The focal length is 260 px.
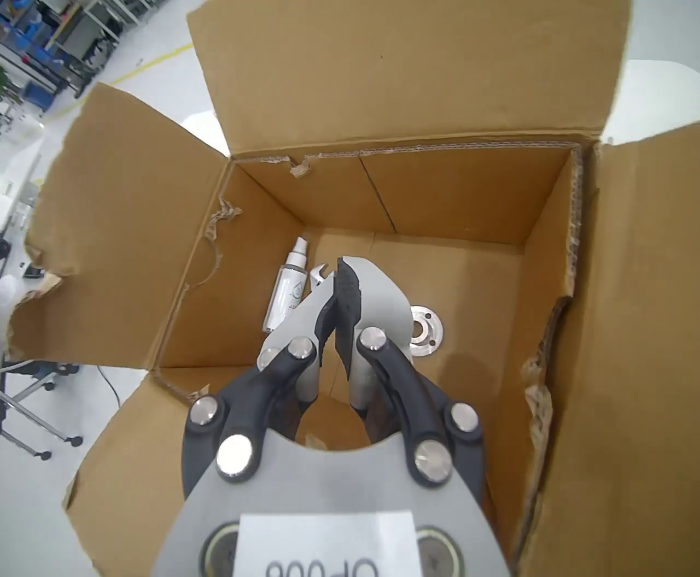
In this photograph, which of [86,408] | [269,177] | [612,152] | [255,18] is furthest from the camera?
[86,408]

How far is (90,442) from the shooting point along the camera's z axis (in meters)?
1.424

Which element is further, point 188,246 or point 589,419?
point 188,246

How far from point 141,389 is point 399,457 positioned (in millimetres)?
259

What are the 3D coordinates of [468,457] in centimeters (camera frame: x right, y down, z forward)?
(3.1, 4.4, 6.1)

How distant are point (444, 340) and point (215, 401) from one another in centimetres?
25.7

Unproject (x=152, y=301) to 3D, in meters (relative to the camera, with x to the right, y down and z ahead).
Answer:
(-0.169, 0.022, 0.231)

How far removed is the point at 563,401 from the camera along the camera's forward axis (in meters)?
0.120

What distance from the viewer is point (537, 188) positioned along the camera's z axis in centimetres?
18.3

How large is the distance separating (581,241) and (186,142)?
0.314 metres

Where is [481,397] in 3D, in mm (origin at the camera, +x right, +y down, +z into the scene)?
(138, 119, 251)

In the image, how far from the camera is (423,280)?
0.306 metres

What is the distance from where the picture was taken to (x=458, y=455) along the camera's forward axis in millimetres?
61

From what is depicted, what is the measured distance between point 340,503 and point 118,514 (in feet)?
0.757

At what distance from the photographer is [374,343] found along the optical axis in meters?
0.085

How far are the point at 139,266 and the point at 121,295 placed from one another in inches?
1.10

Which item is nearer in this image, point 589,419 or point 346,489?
point 346,489

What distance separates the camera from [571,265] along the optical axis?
13.2 centimetres

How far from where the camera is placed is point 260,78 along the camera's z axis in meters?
0.202

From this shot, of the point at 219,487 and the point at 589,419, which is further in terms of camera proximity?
the point at 589,419

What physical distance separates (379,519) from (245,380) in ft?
0.164

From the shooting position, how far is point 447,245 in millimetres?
305

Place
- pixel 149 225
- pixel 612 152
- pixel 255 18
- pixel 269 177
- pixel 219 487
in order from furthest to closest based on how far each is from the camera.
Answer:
pixel 269 177 → pixel 149 225 → pixel 255 18 → pixel 612 152 → pixel 219 487
